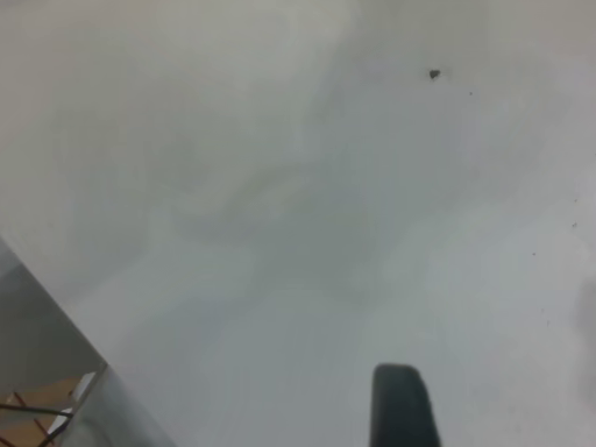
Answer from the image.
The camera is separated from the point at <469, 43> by 31.6 centimeters.
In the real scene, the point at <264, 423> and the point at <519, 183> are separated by 17.1 centimeters, point to point.
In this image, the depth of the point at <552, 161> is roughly 29.9 centimeters.
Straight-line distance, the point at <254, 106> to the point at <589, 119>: 15.9 centimeters.
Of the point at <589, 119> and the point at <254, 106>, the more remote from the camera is the point at <254, 106>.
